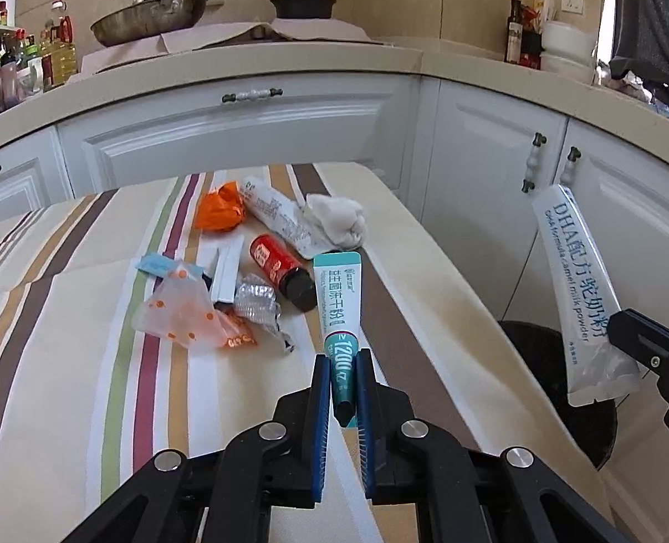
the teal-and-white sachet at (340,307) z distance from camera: 14.1 centimetres
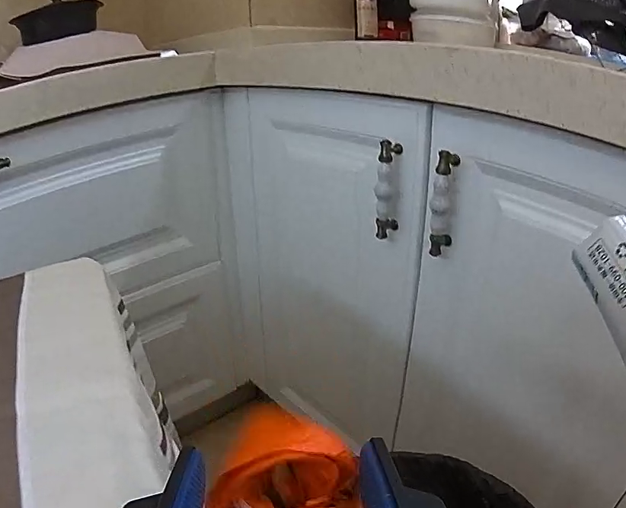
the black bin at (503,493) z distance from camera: 34.7 centimetres
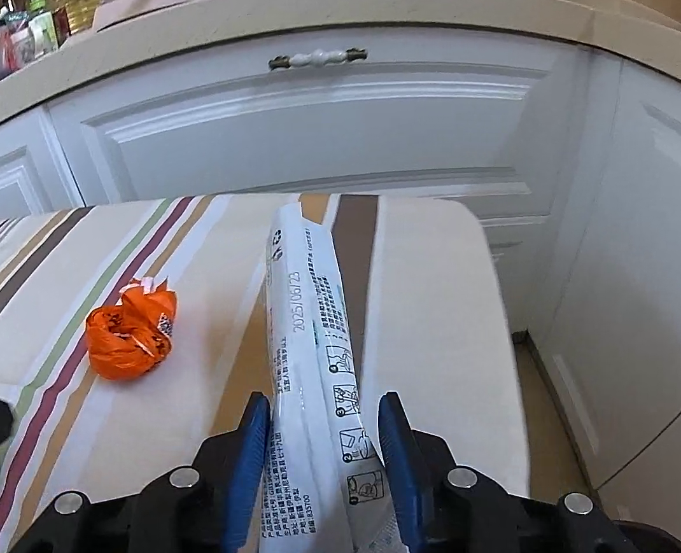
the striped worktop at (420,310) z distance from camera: 20.0 centimetres
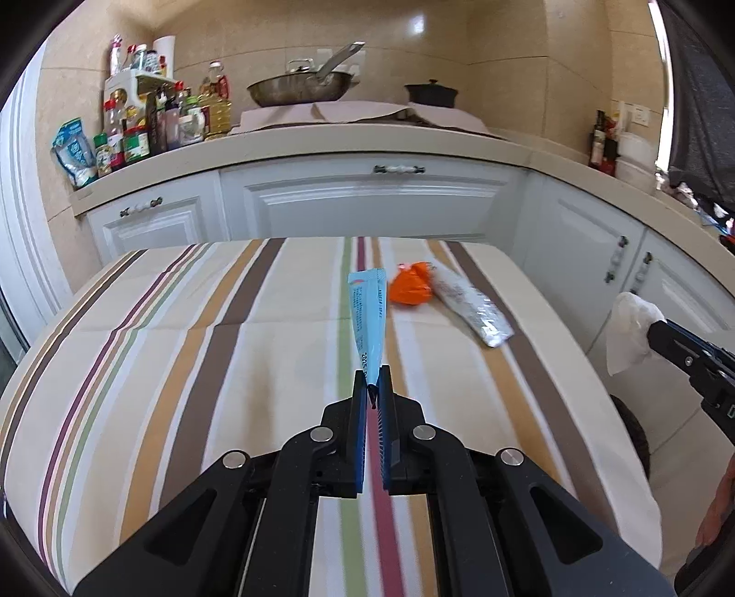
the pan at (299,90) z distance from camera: 55.2 centimetres
